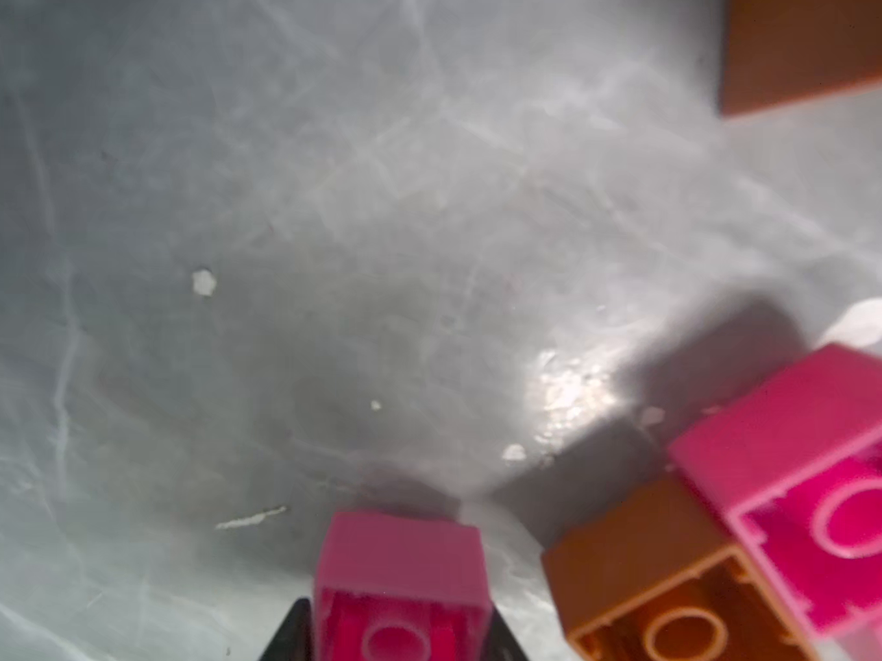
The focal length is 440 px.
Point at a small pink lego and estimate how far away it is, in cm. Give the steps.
Position in the image: (404, 605)
Edges: (314, 605), (487, 628)
Size in the image = √((487 − 314)² + (628 − 605)²) = 175 px
Physical size ≈ 3.1 cm
Depth = focal length × physical size / size in the image = 440 × 3.1 / 175 = 7.8 cm
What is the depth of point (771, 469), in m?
0.07
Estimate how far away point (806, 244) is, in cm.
7.5
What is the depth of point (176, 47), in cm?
7.2
